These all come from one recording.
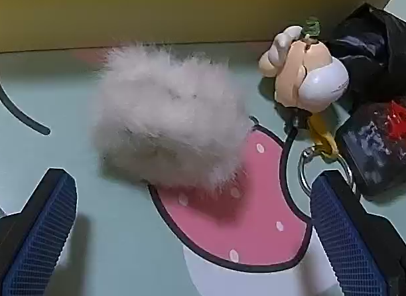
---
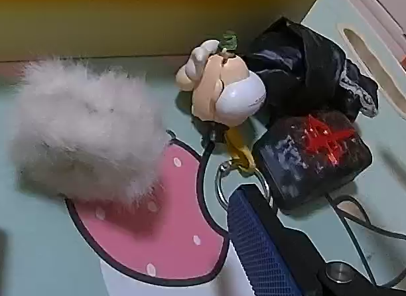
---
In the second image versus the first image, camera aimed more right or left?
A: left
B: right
B
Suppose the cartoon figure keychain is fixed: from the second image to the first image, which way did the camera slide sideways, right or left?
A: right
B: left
B
